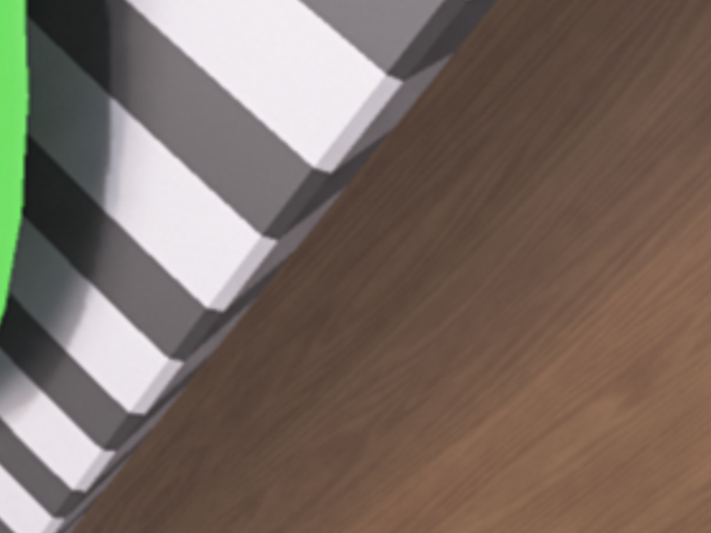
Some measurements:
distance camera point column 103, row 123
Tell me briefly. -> Seen from the camera, point column 103, row 123 lies at a depth of 11.7 cm.
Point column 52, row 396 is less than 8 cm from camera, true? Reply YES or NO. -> NO.
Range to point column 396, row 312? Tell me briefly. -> The camera sees point column 396, row 312 at a depth of 104.4 cm.
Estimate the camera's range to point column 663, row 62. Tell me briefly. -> From where the picture was taken, point column 663, row 62 is about 81.0 cm away.
